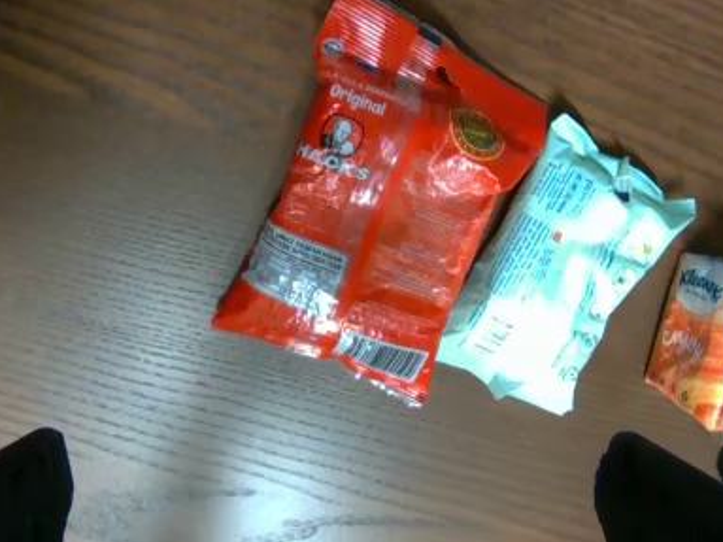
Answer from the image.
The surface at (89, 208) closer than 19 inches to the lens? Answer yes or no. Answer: yes
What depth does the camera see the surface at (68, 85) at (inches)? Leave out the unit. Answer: 10.5
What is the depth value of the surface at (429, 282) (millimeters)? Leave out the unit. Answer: 279
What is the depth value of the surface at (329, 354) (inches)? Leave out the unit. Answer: 11.2
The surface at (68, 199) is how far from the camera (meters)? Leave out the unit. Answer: 0.280
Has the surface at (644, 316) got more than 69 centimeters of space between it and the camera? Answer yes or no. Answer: no
